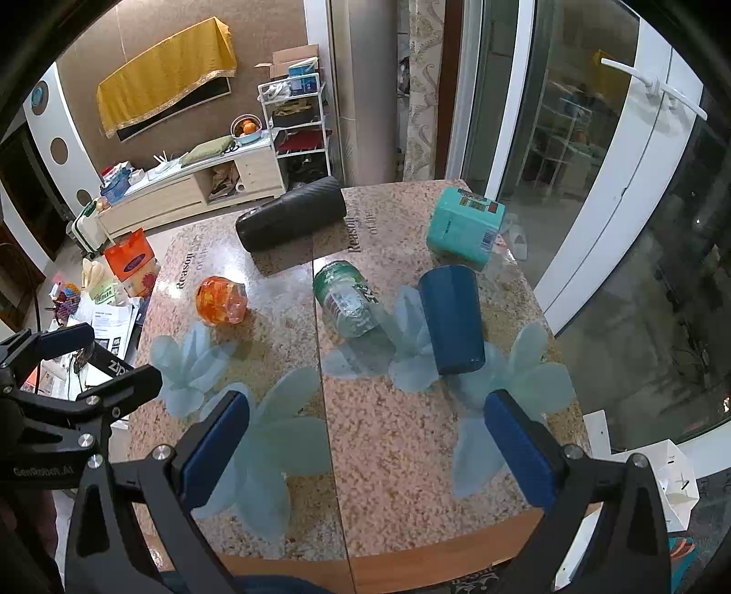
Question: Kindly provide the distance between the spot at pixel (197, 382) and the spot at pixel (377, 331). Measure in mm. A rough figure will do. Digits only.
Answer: 261

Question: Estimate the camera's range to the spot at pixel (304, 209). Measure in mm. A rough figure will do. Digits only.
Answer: 410

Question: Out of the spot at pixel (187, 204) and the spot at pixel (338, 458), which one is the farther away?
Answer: spot at pixel (187, 204)

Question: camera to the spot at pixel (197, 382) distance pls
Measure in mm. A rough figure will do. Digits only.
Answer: 329

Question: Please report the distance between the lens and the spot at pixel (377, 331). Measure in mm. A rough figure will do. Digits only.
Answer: 361

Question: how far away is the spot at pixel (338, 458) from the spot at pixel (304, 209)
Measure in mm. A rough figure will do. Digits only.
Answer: 352

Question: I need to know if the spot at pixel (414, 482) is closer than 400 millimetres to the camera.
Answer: Yes.

